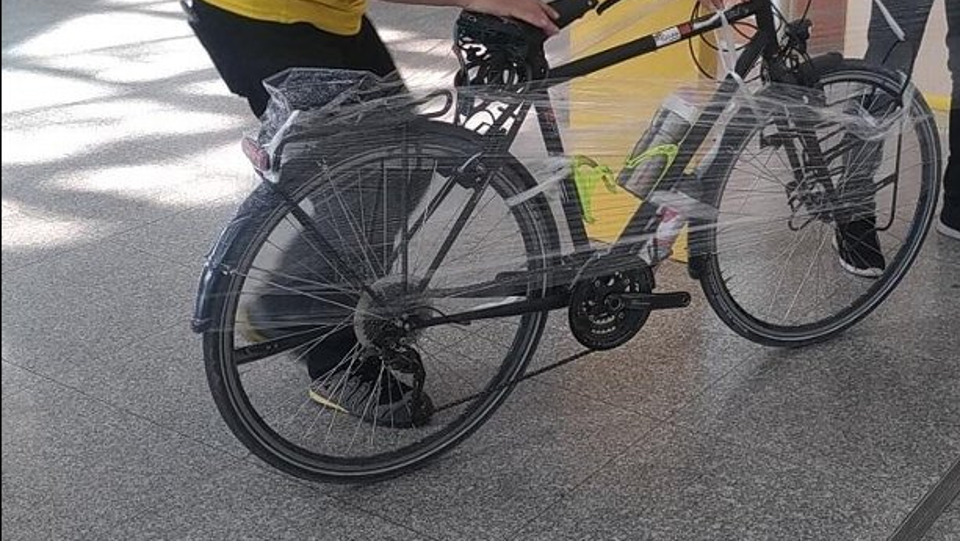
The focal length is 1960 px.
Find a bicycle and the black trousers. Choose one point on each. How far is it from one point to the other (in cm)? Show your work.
Bicycle: at (495, 248), depth ~ 410.9 cm
Black trousers: at (342, 204), depth ~ 373.3 cm
Gap in the image plane ~ 27.6 cm
Depth gap = 410.9 - 373.3 = 37.6 cm
Distance = sqrt(gap in the image plane**2 + depth gap**2) = sqrt(27.6**2 + 37.6**2) = 46.6 cm
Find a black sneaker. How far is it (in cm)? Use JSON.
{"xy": [371, 392], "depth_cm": 473.5}
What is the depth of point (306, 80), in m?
3.474
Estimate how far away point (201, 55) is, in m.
3.447
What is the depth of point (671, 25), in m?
4.153
